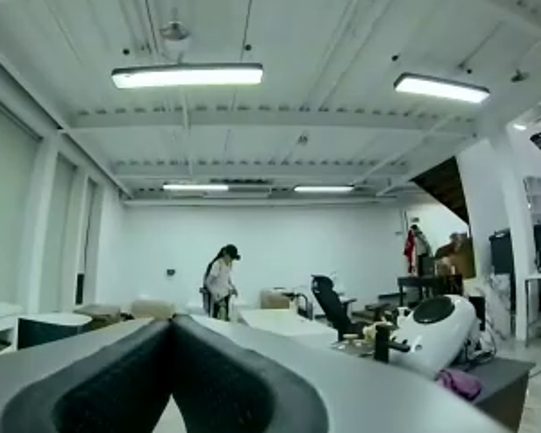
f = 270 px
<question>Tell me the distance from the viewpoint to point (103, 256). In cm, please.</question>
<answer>Approx. 373.9 centimeters</answer>
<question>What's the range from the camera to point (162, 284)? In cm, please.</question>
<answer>Approx. 441.6 centimeters</answer>
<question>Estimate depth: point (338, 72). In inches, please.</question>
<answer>Approx. 97.5 inches</answer>
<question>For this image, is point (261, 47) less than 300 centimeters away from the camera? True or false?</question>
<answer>True</answer>
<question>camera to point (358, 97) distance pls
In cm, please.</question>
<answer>Approx. 294.3 centimeters</answer>
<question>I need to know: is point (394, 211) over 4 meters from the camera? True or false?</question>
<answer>True</answer>
